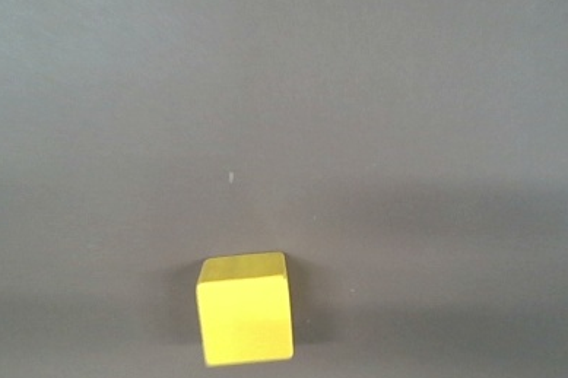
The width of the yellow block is 2.0 inches.
